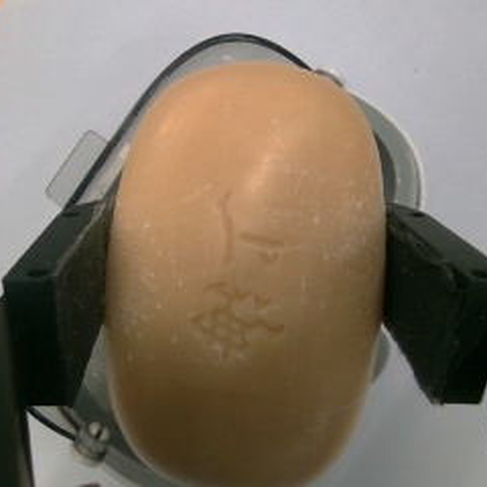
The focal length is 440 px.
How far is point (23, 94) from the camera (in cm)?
18.1
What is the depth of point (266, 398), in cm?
7.9
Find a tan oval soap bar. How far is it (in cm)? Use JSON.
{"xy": [244, 266], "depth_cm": 7.7}
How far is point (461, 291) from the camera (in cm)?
7.2
